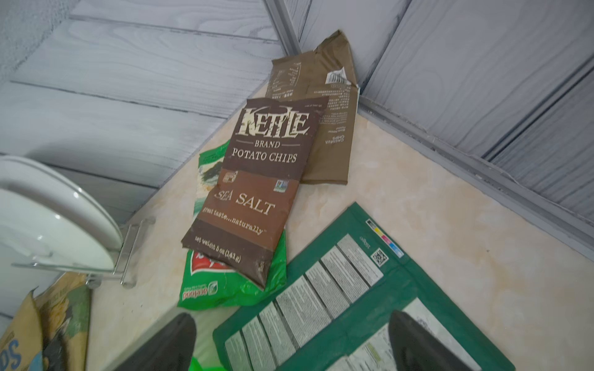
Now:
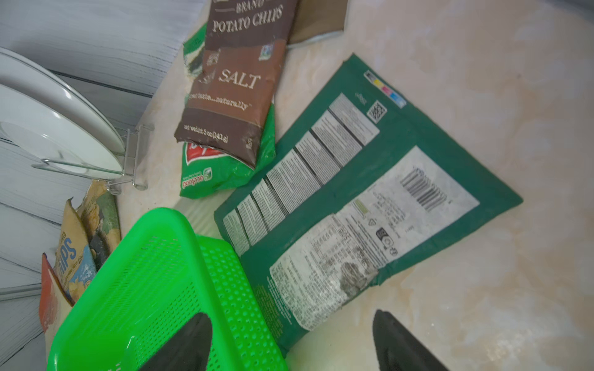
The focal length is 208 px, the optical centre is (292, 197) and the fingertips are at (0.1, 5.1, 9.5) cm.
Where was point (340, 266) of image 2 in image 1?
out of view
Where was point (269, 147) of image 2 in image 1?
[280, 272]
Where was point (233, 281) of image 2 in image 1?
out of view
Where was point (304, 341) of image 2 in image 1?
out of view
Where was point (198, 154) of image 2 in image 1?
[204, 265]
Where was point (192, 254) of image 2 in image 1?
out of view
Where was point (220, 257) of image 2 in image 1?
out of view
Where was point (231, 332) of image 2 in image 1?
out of view
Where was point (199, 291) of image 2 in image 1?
out of view
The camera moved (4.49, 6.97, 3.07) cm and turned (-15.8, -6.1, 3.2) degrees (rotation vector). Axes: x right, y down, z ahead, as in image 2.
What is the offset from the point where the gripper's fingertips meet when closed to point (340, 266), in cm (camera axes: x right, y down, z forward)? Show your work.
In image 1: out of view, so can't triangulate
Depth by eye ≈ 19.3 cm
Right of the camera ≈ 4.4 cm
Down from the camera ≈ 6.0 cm
From the fingertips = (right, down, depth) − fingertips = (4.4, 6.0, 19.3) − (0.1, 5.1, 9.5) = (4.3, 0.9, 9.8) cm
Between the fingers? no
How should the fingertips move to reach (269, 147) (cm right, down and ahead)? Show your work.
In image 1: (280, 272)
Lens distortion: small, but non-square pixels can throw off triangulation
Depth by eye ≈ 24.8 cm
Right of the camera ≈ -2.8 cm
Down from the camera ≈ -5.6 cm
From the fingertips = (right, down, depth) − fingertips = (-2.8, -5.6, 24.8) − (0.1, 5.1, 9.5) = (-2.9, -10.7, 15.3) cm
Between the fingers? no
